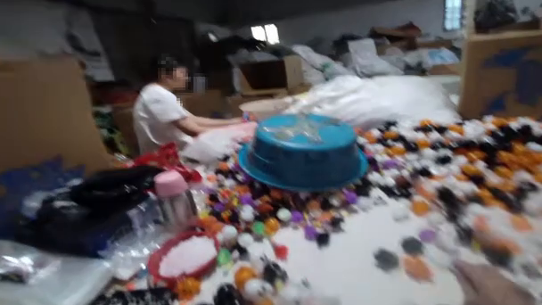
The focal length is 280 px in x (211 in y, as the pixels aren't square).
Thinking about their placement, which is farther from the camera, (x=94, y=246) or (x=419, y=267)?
(x=94, y=246)

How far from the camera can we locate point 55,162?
0.78 meters

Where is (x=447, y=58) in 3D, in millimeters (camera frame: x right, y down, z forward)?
(2021, -1442, 2995)

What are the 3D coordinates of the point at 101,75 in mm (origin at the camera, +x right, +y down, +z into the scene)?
(-2988, -1839, 4813)

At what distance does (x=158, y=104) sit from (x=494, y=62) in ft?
4.86

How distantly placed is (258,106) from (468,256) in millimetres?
1425

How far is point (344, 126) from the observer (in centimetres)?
84.5

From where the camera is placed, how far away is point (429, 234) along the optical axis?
24.60 inches

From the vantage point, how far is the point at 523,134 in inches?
31.71

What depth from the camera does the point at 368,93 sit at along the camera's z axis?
1.20m

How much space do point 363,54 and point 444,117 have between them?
117.00 inches

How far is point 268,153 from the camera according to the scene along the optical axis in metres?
0.76

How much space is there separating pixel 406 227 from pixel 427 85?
0.86 meters

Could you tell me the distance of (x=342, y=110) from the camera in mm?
1129

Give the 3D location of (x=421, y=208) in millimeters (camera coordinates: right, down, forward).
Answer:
(366, 171, 715)

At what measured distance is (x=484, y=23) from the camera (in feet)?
6.10

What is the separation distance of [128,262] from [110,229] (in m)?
0.10

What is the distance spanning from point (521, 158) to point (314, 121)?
0.57m

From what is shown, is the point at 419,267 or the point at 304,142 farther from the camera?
the point at 304,142

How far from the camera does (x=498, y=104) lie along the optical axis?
1136 mm
